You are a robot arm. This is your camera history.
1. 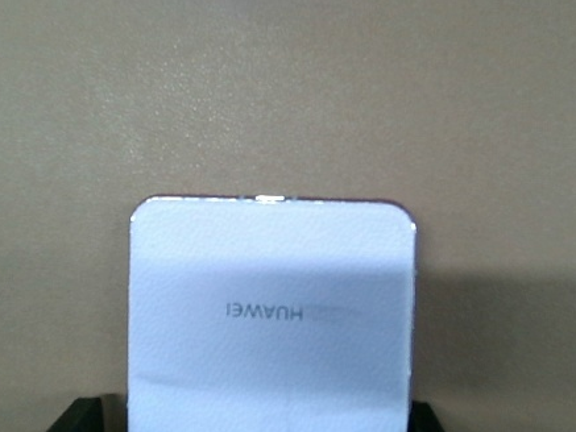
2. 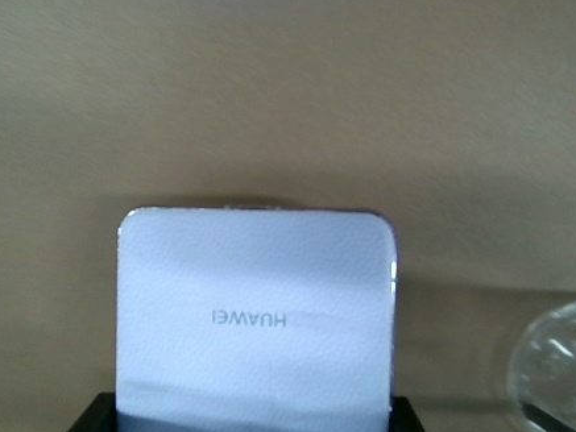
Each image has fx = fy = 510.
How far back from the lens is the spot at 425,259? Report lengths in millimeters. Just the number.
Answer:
178
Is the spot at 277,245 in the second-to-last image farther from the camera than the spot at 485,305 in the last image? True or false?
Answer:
False.
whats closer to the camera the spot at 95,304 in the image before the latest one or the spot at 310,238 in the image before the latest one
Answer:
spot at 310,238 in the image before the latest one
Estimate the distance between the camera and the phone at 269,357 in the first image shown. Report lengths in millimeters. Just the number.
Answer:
129
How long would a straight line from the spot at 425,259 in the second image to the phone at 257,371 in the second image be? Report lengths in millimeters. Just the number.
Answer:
79
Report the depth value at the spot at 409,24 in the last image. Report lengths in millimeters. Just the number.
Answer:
165
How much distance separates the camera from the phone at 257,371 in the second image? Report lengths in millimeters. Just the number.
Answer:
129
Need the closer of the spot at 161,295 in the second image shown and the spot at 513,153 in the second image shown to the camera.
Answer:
spot at 161,295 in the second image shown
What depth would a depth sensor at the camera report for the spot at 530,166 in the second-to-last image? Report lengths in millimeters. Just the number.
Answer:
142
